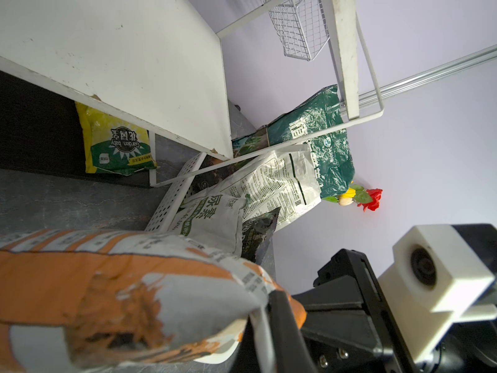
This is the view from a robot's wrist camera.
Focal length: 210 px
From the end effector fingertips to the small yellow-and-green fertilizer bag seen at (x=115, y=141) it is 12.2 inches.
